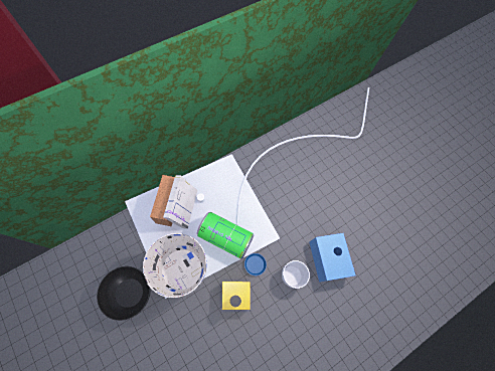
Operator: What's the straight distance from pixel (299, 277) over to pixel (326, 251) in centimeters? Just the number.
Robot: 9.1
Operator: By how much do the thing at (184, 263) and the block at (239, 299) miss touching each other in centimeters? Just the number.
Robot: 4.3
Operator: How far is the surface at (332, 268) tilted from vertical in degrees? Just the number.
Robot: 90
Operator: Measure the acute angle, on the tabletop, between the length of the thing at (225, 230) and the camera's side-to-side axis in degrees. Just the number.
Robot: 26
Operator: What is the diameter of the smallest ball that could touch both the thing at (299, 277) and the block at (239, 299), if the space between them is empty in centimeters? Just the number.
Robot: 7.5
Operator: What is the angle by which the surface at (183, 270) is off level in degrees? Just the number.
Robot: 0
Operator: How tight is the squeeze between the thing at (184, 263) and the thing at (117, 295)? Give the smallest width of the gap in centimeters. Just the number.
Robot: 1.3
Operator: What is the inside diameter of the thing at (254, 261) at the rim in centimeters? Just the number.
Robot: 5.0
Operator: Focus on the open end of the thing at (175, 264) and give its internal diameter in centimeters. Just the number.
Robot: 12.4
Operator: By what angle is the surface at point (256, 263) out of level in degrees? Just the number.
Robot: 0
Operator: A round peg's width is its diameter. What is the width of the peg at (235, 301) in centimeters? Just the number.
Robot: 2.3
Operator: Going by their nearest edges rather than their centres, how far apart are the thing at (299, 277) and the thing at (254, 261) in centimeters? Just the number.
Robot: 3.8
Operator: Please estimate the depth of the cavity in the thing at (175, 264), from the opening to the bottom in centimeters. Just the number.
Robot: 10.2
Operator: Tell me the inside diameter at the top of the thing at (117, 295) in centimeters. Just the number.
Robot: 10.8
